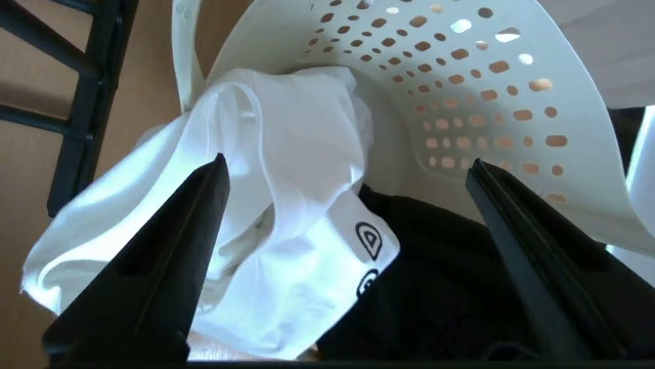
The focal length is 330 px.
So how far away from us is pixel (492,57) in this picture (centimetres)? 37.8 cm
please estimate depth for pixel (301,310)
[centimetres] 22.4 cm
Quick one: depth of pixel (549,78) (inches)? 13.9 in
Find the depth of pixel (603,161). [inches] 13.5 in
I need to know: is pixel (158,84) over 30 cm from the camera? Yes
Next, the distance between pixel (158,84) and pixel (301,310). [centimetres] 42.6 cm
